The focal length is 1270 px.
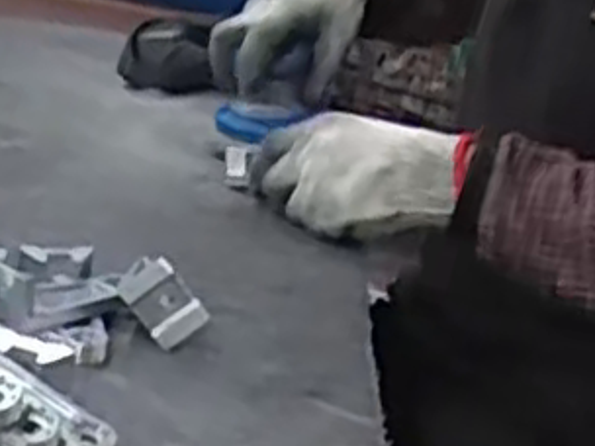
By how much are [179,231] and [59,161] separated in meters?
0.154

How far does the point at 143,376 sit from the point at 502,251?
0.319 meters

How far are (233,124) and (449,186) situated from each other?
28.8cm

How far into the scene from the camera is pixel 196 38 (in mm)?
1302

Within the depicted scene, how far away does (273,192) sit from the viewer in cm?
94.6

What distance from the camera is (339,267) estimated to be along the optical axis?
2.941 ft

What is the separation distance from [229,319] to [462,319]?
34.2 cm

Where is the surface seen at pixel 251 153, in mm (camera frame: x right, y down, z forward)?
(-37, -55, 1011)

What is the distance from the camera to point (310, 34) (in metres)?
1.079

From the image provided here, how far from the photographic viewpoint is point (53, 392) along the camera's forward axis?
0.580 m

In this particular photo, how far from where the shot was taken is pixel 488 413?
1.034m

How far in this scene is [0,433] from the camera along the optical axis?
53.0 centimetres

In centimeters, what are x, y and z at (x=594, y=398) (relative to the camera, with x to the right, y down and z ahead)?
(22.5, 13.5, 100.0)

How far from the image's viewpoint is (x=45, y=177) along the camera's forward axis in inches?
38.04

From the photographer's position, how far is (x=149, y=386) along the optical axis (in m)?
0.658

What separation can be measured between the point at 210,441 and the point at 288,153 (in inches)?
14.18

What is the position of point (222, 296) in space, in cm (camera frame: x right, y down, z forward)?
(-4.7, 4.6, 79.2)
